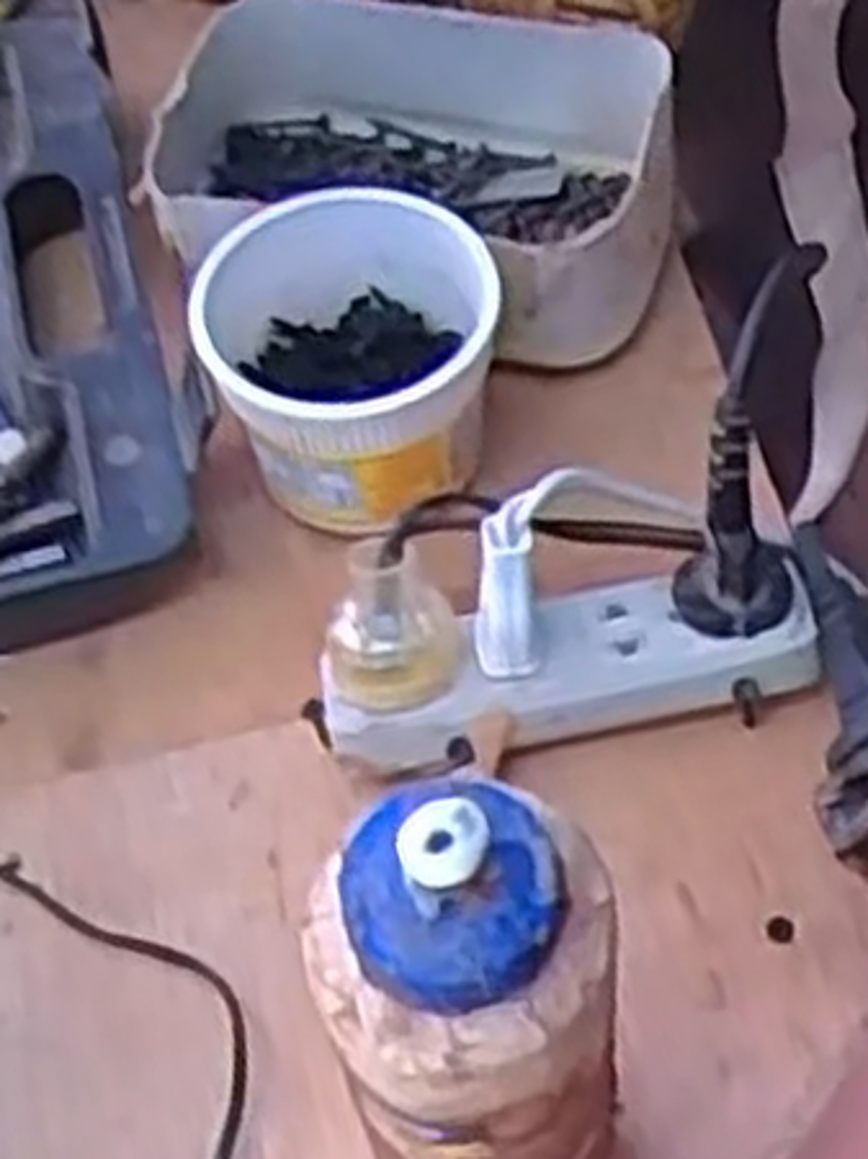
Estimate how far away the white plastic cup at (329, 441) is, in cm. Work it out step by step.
Opposite edges: (345, 188), (345, 537)
True span ≈ 11.3 cm
Apparent span = 537 - 188 = 349 px
Focal length ≈ 1950 px
Distance from the camera = focal length · true span / apparent span = 1950 · 11.3 / 349 = 63.1 cm
